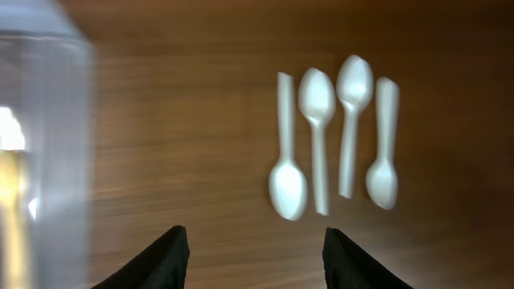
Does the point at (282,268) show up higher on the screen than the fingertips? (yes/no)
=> No
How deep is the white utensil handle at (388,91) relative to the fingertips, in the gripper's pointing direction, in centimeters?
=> 25.7 cm
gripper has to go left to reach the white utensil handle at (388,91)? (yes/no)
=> No
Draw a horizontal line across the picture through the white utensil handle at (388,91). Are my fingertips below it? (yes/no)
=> Yes
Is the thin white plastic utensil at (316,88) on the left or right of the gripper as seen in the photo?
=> Right
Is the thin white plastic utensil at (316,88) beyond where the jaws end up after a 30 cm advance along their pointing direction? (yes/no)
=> No
